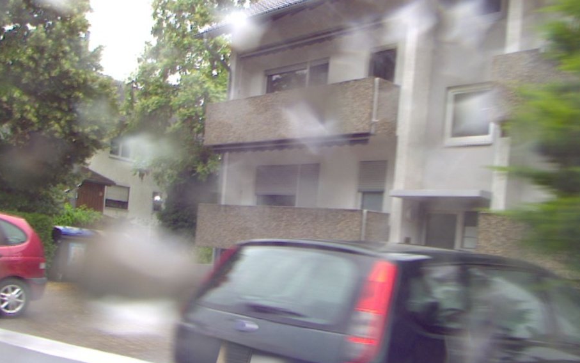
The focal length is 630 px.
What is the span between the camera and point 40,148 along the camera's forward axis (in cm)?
1614

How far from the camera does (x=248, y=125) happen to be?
16.8 metres

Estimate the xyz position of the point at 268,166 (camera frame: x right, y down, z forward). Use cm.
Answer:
(-66, -41, 1854)

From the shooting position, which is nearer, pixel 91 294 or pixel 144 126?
pixel 91 294

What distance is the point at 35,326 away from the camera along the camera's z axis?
8881mm

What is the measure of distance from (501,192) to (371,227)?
282cm

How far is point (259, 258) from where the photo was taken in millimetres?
18319

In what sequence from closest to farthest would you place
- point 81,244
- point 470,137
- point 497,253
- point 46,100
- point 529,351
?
point 529,351, point 497,253, point 470,137, point 46,100, point 81,244

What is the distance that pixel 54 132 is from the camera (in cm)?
1475

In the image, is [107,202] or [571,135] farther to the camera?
[107,202]

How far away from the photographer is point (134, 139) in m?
31.7

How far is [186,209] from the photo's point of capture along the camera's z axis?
30364 mm

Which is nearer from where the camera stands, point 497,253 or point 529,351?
point 529,351

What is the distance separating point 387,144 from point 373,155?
1.55ft

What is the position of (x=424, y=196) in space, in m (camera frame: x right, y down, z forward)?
(2.77, 0.31, 13.23)

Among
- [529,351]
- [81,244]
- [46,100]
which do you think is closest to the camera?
[529,351]

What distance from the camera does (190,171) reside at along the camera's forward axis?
27508 mm

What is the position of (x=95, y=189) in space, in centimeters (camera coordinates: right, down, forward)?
(-1018, 42, 3277)

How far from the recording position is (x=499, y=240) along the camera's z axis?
37.2 feet

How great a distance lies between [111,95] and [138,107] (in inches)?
517

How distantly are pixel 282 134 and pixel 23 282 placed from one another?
7904 millimetres

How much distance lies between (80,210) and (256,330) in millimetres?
30779

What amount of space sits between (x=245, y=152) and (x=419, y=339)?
14.6 m
